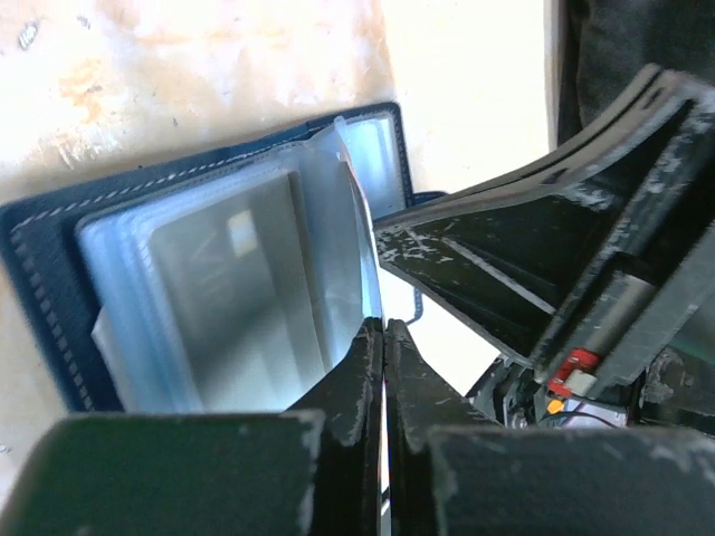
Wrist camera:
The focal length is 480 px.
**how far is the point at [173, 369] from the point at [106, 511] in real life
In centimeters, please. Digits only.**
9.3

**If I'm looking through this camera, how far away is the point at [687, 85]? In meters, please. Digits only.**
0.116

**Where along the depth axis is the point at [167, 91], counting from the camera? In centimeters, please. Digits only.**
13.6

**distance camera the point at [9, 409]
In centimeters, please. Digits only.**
11.9

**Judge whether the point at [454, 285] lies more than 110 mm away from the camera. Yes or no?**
yes

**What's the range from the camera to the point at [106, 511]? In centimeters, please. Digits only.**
3.1

